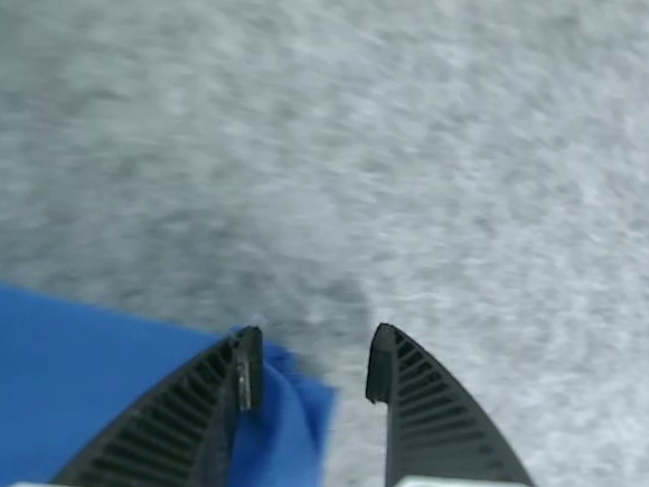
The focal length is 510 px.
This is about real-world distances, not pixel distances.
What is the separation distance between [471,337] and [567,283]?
0.092 feet

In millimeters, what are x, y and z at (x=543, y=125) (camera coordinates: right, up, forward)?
(56, 30, 132)

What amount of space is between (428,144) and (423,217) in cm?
1.9

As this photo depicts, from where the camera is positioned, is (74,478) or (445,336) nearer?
(74,478)

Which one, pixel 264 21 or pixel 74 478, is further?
pixel 264 21

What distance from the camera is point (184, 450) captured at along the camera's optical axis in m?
0.086

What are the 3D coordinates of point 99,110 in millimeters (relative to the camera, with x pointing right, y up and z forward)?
(-58, 34, 130)

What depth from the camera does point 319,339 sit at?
0.434 ft

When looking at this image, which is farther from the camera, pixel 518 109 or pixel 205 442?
pixel 518 109

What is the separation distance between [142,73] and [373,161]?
0.209ft

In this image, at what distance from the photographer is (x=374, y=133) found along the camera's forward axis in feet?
0.431

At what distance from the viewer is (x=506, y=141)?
0.132 meters

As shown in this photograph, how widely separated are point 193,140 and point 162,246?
29 mm

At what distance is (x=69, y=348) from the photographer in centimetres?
12.0

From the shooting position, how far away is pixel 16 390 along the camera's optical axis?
120 millimetres

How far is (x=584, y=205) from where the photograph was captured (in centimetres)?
13.3

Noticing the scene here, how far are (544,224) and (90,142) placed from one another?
0.390 feet

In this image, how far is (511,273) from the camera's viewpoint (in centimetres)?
13.3

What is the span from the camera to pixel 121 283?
13.1cm

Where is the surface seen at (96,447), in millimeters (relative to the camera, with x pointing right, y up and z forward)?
(-37, -33, 82)
